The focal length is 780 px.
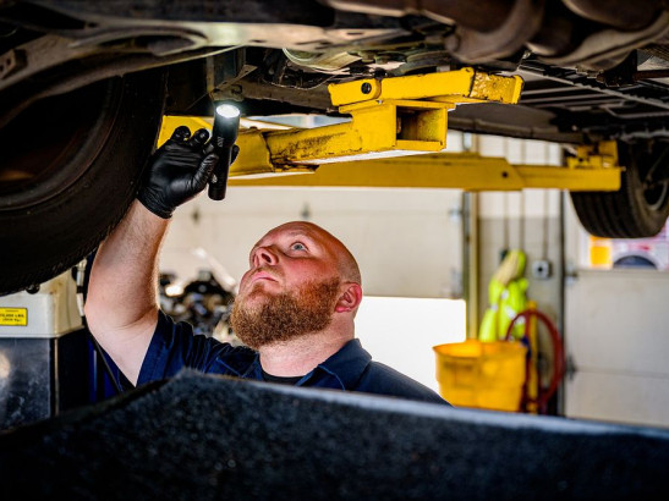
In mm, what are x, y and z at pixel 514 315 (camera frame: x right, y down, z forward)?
(1457, 530, 6302)

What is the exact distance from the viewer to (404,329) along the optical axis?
549 centimetres

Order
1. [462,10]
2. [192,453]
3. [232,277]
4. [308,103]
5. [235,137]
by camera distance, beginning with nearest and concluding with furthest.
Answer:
[192,453] → [462,10] → [235,137] → [308,103] → [232,277]

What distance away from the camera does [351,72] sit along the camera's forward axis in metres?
2.10

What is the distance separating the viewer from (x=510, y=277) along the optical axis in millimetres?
6349

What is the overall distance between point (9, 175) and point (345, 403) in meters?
0.84

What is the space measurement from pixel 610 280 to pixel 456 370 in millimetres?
1565

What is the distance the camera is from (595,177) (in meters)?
3.72

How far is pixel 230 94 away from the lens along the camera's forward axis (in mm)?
2056

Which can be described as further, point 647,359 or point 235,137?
point 647,359

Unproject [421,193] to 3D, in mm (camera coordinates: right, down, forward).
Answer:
(740, -485, 6620)

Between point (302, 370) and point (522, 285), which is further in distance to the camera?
point (522, 285)

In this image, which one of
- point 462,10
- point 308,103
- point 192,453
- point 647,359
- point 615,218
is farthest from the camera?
point 647,359

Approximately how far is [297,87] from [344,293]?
0.63m

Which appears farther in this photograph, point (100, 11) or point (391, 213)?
point (391, 213)

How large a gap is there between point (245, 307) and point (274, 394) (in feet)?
3.74

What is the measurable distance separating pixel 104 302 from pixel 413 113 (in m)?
0.96

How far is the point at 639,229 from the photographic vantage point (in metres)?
4.18

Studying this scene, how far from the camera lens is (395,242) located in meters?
6.74

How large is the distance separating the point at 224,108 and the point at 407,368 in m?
3.76

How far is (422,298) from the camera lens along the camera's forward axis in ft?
20.7

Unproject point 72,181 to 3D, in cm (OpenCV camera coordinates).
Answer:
(-49, -13, 145)

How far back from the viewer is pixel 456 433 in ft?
2.89
